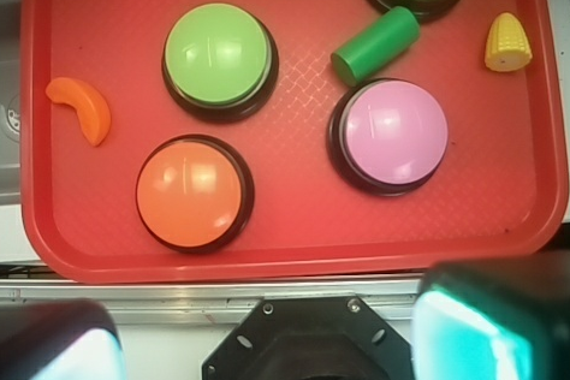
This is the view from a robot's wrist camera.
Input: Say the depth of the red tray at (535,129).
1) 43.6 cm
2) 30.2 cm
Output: 2)
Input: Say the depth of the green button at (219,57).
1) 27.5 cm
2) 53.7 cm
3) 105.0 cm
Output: 1)
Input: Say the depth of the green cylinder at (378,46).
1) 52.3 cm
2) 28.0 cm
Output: 2)
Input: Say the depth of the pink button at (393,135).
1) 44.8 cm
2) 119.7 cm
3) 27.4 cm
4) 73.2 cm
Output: 3)
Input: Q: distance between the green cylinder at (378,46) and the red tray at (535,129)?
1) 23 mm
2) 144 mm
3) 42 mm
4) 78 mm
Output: 2)
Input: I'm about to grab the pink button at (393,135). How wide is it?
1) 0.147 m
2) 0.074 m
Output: 2)
